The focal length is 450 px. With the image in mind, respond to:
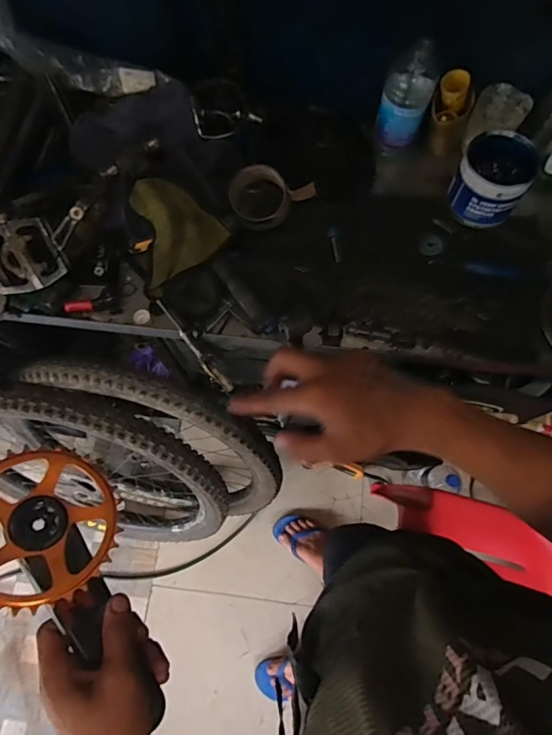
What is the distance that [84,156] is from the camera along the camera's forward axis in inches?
25.58

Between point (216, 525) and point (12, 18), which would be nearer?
point (12, 18)

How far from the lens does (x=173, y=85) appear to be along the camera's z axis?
62.4 centimetres

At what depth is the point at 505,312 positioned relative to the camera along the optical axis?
25.00 inches

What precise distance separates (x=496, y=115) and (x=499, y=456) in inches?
23.65

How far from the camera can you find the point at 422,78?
0.631 meters

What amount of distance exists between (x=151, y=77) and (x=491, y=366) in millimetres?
659

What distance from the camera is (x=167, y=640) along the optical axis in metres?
1.277

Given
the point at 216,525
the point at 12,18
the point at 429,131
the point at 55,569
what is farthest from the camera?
the point at 216,525

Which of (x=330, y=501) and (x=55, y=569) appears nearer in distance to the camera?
(x=55, y=569)

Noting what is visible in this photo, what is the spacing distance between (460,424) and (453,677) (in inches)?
6.76

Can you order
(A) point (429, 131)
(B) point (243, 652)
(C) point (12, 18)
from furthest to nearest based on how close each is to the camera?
1. (B) point (243, 652)
2. (A) point (429, 131)
3. (C) point (12, 18)

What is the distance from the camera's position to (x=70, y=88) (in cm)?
65.6

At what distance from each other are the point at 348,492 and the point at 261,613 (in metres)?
0.422

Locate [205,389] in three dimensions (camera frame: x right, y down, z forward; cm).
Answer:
(-13.8, 4.3, 86.6)

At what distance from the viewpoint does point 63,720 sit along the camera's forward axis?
312 millimetres

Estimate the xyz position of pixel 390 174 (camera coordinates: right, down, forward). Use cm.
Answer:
(18.6, -31.4, 72.4)

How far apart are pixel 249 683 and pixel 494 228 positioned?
49.40 inches

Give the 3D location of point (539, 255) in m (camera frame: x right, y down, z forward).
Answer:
(0.397, -0.170, 0.672)

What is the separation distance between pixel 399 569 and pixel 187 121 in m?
0.644

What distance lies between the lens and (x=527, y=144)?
2.060ft

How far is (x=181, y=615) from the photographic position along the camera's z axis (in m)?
1.295
